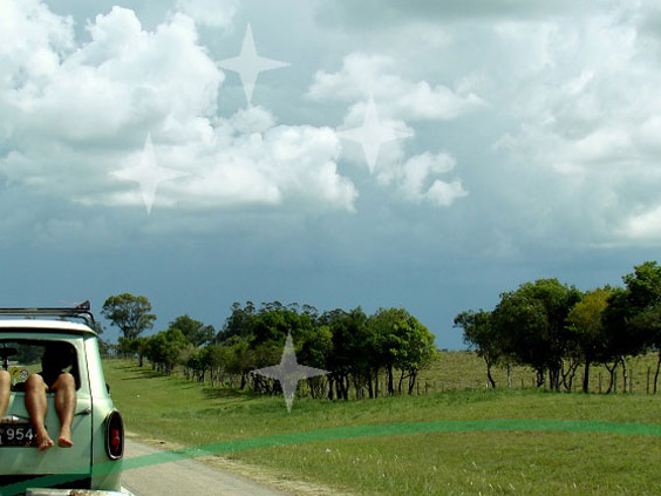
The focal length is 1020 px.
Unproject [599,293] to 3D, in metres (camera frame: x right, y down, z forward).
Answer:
(18.16, 3.11, 69.35)

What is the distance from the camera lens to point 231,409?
6204 centimetres

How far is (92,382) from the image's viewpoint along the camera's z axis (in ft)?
33.3

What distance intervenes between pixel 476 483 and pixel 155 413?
1598 inches

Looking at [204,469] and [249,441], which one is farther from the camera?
[249,441]

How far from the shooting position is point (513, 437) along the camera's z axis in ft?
109

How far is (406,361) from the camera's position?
246 ft

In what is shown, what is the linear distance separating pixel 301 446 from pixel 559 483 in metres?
7.47

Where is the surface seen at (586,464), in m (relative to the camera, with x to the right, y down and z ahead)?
(6.58, 5.58, 26.22)

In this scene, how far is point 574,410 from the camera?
3973 cm

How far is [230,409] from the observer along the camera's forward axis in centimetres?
6210

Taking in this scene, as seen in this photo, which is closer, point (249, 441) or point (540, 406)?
point (249, 441)

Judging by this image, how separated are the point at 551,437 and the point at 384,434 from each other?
797 cm

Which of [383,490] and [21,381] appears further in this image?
[383,490]

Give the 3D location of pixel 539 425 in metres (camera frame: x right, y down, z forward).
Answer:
(7.45, 6.31, 36.33)

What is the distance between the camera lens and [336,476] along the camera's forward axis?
1745 cm

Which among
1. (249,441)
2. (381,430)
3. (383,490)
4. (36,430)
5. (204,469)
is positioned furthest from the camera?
(381,430)

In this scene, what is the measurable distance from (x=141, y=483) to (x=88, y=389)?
6.39 meters

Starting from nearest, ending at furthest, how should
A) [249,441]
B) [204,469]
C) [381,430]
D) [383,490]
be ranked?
1. [383,490]
2. [204,469]
3. [249,441]
4. [381,430]

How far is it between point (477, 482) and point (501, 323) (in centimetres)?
5155

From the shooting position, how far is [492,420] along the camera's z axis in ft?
131

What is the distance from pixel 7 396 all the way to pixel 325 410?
153ft

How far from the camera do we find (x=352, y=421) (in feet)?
151
